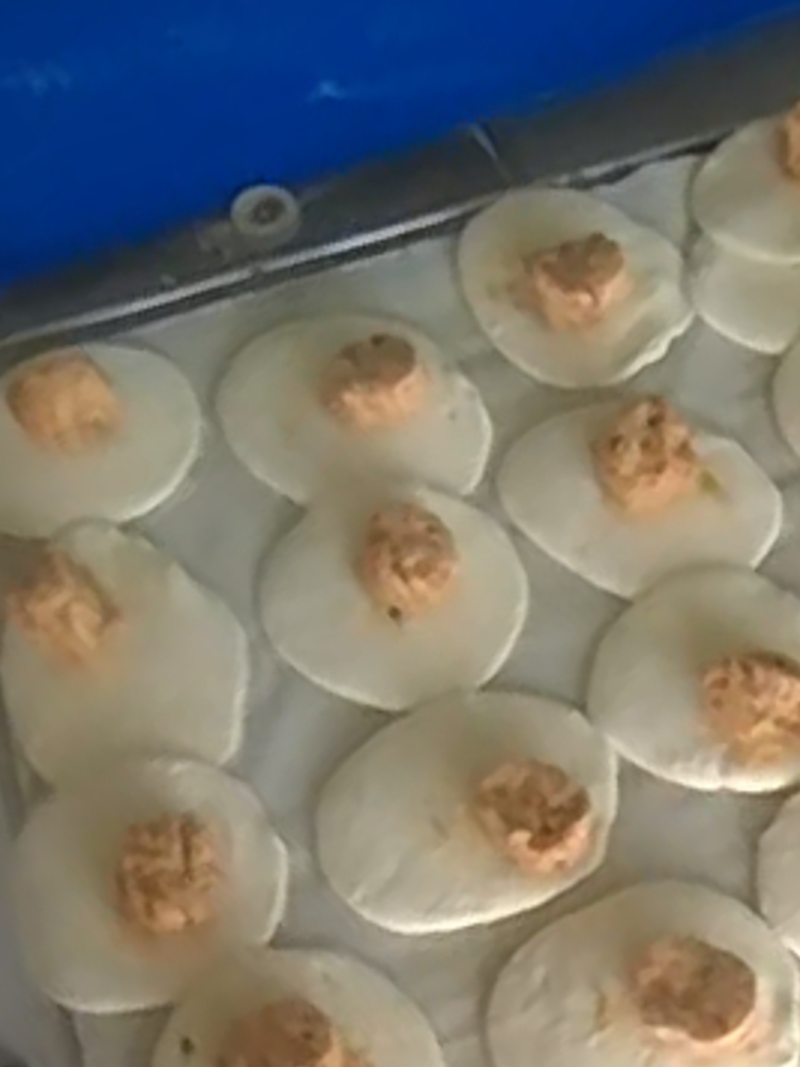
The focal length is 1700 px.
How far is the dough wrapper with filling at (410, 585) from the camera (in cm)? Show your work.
Edges: (258, 599), (529, 599)
True size ~ 10.5 cm
Apparent size = 529 - 258 = 271 px
Depth = focal length * true size / apparent size = 1700 * 10.5 / 271 = 65.9 cm
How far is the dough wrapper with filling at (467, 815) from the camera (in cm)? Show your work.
Edges: (314, 815), (616, 813)
True size ~ 11.1 cm
Apparent size = sqrt((616 - 314)**2 + (815 - 813)**2) = 302 px
Depth = focal length * true size / apparent size = 1700 * 11.1 / 302 = 62.5 cm
